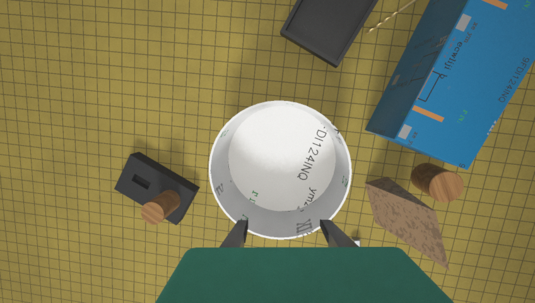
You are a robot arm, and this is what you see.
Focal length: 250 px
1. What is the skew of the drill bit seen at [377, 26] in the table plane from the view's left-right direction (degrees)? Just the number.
34
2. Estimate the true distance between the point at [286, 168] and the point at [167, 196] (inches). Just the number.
4.6
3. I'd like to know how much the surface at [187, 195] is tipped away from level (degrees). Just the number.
0
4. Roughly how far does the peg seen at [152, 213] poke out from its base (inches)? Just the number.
1.3
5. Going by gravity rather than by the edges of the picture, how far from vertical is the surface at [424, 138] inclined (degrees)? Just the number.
90
